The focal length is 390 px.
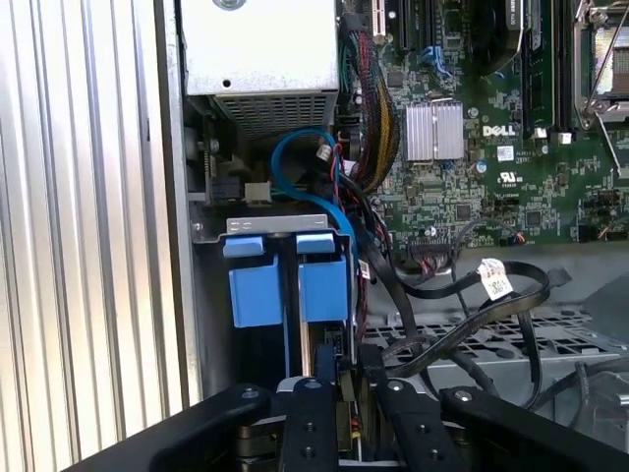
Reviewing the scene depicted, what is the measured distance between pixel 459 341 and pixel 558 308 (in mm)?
214

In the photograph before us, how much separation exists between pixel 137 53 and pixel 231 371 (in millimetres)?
265

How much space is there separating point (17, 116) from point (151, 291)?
0.180 m

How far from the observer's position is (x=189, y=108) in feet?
0.548

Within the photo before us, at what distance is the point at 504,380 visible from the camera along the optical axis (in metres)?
0.236

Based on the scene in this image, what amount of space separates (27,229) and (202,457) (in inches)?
12.51

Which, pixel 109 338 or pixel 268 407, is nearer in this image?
pixel 268 407

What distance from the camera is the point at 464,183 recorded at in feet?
1.005

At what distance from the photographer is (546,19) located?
0.925 feet

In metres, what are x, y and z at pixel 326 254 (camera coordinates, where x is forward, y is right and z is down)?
(0.174, 0.005, 0.006)

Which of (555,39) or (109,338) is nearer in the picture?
(555,39)

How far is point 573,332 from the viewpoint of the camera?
0.280 m

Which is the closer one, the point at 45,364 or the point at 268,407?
the point at 268,407

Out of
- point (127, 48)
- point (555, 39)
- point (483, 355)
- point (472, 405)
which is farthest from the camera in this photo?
point (127, 48)

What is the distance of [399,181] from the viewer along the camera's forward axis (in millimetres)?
304

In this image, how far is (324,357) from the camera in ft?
0.454

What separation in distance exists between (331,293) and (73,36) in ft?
1.026

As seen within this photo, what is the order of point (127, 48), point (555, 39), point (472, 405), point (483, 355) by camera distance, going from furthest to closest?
point (127, 48) → point (555, 39) → point (483, 355) → point (472, 405)

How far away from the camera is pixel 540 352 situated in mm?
246

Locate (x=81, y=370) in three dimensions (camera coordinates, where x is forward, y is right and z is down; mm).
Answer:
(329, -201, 111)

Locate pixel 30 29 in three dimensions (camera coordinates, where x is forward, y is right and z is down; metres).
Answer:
(0.311, -0.230, -0.170)

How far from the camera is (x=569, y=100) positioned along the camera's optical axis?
0.299 metres

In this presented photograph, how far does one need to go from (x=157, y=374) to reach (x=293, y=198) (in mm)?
211
